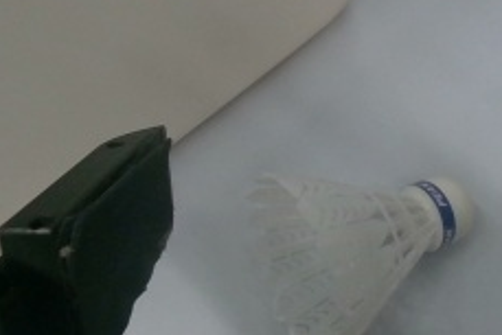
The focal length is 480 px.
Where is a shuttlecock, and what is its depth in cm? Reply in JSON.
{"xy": [354, 246], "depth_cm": 13.9}
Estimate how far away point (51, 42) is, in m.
0.126
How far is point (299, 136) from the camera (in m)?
0.216
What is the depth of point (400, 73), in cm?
23.5
